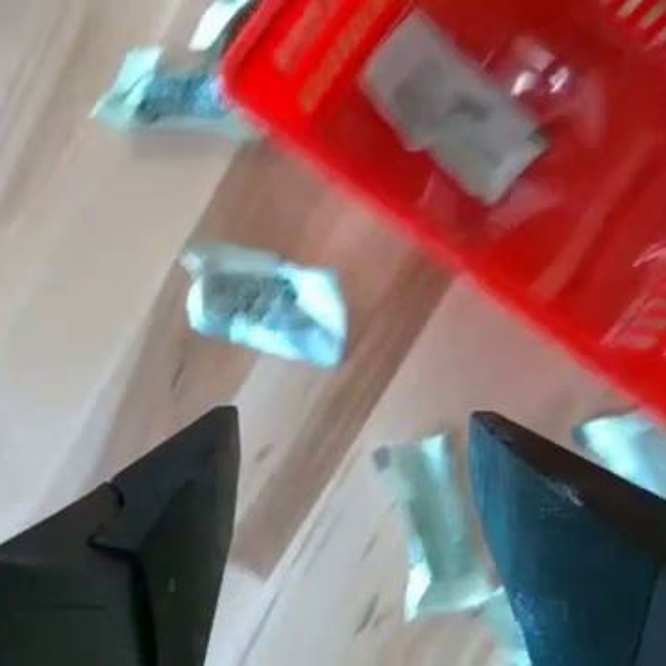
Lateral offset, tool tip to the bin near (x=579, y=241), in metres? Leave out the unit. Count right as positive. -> 0.079
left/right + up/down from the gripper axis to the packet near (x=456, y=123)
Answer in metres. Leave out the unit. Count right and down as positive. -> (0.040, -0.055)
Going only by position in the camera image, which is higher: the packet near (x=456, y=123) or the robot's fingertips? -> the packet near (x=456, y=123)
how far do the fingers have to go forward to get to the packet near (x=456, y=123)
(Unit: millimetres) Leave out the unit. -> 118
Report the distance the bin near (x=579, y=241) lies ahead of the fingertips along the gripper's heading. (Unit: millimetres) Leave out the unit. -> 100
